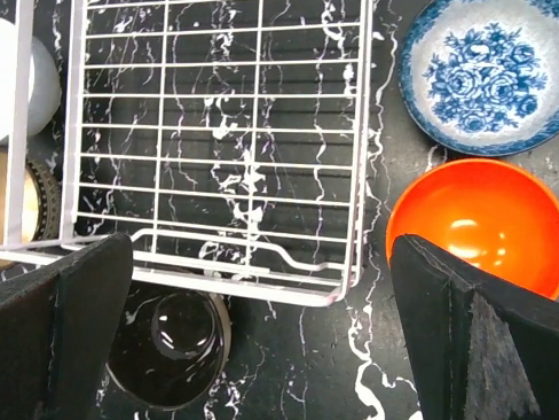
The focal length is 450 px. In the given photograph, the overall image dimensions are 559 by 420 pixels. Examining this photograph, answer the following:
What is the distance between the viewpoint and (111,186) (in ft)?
1.42

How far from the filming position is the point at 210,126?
0.41m

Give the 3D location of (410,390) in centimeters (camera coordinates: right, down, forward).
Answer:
(10.3, 14.2, 35.8)

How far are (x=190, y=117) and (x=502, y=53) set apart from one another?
0.861ft

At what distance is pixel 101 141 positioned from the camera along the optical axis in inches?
17.42

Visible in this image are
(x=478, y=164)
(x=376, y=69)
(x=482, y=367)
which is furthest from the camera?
(x=376, y=69)

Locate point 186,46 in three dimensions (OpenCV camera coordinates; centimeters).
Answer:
(-8.7, -15.1, 41.2)

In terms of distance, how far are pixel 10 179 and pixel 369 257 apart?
0.932 ft

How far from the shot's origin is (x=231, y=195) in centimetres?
40.0

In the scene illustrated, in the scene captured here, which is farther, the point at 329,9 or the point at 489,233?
the point at 329,9

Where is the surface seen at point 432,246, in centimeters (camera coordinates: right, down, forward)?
(4.4, 1.0, 12.8)

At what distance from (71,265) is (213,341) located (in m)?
0.30

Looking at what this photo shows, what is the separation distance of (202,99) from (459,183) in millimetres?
234

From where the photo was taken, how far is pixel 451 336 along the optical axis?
0.333 ft

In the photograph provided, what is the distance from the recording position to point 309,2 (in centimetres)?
37.6

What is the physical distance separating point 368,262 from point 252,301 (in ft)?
0.35

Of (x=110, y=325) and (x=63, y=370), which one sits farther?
(x=110, y=325)

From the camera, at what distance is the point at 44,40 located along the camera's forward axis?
463 mm

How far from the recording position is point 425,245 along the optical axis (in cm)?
12.9

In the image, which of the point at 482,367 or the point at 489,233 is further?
the point at 489,233

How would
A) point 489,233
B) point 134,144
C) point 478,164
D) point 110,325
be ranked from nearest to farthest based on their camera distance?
point 110,325 → point 478,164 → point 489,233 → point 134,144

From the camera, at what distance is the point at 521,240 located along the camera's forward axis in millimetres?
305
